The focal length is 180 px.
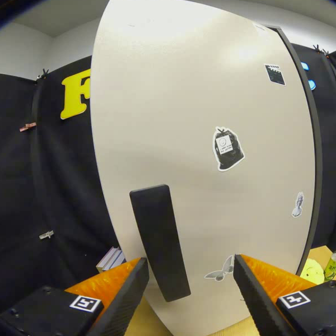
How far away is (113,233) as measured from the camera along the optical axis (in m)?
0.822

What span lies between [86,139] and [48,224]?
559 millimetres

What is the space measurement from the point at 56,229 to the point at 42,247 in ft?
0.503

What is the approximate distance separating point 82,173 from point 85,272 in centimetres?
65.3

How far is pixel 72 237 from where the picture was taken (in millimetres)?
825

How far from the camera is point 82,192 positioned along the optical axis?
2.698ft

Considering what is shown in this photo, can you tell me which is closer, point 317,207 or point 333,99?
point 317,207

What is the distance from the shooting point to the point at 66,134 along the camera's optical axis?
2.664 feet

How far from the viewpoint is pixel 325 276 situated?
1.216 ft

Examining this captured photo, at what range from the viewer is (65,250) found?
0.808 metres

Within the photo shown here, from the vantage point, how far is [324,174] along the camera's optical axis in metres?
0.760

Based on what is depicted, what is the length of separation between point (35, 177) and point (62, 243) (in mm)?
432

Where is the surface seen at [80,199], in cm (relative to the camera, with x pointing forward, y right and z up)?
(82.2, -43.4, -16.7)

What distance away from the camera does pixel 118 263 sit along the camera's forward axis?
483 millimetres

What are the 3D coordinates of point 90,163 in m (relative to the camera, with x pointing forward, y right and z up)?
(0.813, -0.370, 0.028)

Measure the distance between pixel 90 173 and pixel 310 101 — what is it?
863 millimetres

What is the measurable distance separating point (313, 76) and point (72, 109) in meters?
1.329

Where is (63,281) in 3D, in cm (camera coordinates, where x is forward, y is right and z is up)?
(74.4, -66.0, -73.8)

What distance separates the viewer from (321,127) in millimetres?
725

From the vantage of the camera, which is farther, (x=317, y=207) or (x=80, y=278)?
(x=80, y=278)
